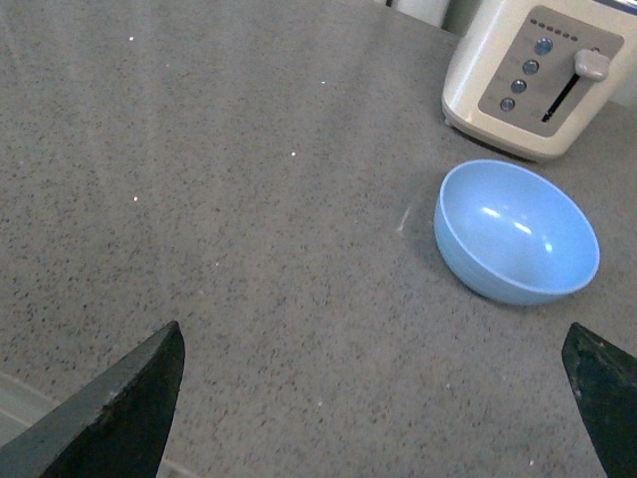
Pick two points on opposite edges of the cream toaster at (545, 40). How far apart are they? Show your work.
Physical span: about 15.6 cm
Edges: (478, 7), (625, 79)
Span in the image = sqrt((625 - 478)^2 + (79 - 7)^2) = 164 px
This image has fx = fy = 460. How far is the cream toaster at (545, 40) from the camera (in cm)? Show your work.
Depth = focal length * physical span / span in the image = 460 * 15.6 / 164 = 43.8 cm
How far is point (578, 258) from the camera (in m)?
0.369
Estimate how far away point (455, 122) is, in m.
0.506
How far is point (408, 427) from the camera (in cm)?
29.3
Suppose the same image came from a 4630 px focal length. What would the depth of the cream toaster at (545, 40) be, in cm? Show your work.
Depth = focal length * physical span / span in the image = 4630 * 15.6 / 164 = 440.4 cm
